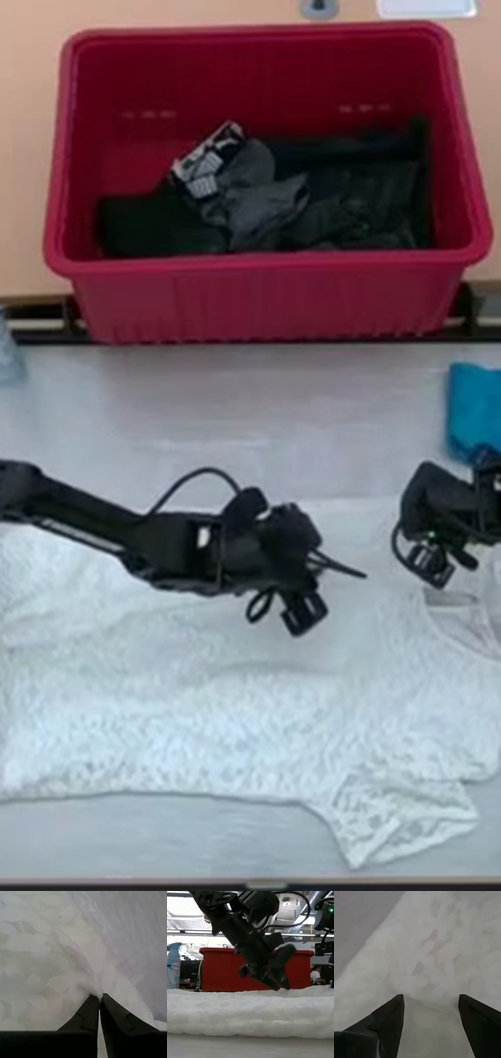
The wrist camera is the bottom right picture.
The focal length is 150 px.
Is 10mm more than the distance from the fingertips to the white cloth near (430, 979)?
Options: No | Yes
No
